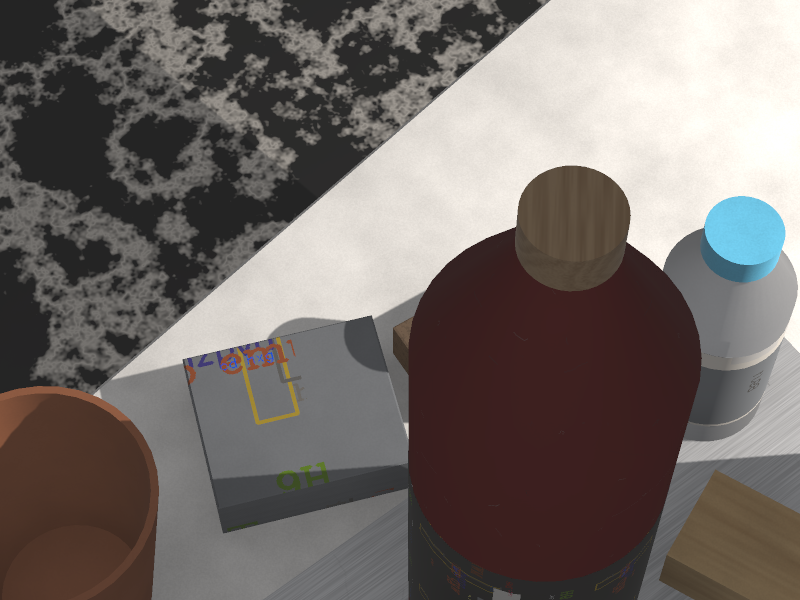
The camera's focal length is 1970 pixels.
I'd like to know the distance between the bottle located at 734,309 and the spot at pixel 192,362. In meters, please. Number only.

0.227

Range to the box located at 298,423? In meters, please. Number only.

0.808

Give me the range from the camera to the spot at pixel 241,475. In meters, please. Number only.

0.796

Compute the depth of the bottle located at 734,309 in camera coordinates. In meters, please. Number only.

0.746

Give the 3D distance separating the box located at 298,423 and the spot at pixel 631,583. In meters, please. Number only.

0.182

Depth to the spot at pixel 416,346, please. In meters, please. Number only.

0.587

Is the distance from the camera to the spot at pixel 631,583 greater than the distance to the spot at pixel 192,362? Return a boolean.

False

